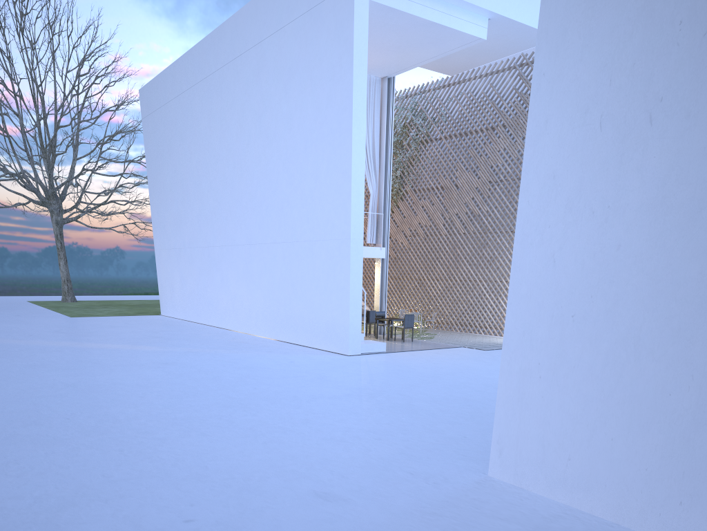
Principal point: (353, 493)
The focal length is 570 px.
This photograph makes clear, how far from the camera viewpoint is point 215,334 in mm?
9528

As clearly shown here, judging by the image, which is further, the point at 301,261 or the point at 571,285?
the point at 301,261

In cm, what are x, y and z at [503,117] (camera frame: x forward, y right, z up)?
(911, 241, 604)

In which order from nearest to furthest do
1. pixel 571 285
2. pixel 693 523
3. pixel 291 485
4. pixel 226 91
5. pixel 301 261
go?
pixel 693 523, pixel 571 285, pixel 291 485, pixel 301 261, pixel 226 91

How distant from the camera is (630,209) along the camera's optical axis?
221cm

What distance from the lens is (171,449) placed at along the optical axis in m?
3.43

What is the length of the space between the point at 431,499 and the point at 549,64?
6.24 ft

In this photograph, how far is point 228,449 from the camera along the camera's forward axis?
344 centimetres

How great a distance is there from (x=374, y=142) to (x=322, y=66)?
2.29 metres

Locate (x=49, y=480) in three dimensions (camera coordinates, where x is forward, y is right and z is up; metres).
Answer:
(2.88, -1.54, 0.07)

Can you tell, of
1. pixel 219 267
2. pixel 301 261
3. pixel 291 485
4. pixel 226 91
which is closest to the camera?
pixel 291 485

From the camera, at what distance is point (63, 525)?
2.40 m

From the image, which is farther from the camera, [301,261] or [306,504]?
[301,261]

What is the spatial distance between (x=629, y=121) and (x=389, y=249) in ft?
32.9

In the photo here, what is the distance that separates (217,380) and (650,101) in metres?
4.26

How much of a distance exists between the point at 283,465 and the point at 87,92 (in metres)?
18.1

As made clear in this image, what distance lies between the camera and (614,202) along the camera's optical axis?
226cm

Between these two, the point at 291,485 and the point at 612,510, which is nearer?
the point at 612,510

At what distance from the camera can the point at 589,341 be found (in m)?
2.45

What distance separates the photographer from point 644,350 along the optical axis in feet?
7.45

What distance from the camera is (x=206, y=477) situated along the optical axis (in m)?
2.98

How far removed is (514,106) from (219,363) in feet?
21.6

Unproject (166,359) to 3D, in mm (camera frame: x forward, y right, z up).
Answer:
(6820, -2242, 1619)
